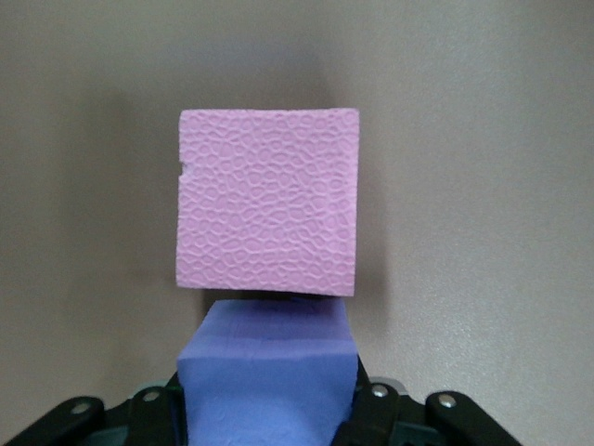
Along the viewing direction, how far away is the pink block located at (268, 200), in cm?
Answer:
~11.8 centimetres
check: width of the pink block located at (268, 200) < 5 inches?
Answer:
yes
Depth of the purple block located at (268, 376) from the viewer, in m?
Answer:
~0.118 metres
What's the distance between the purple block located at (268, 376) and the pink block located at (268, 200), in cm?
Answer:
~5.8 centimetres
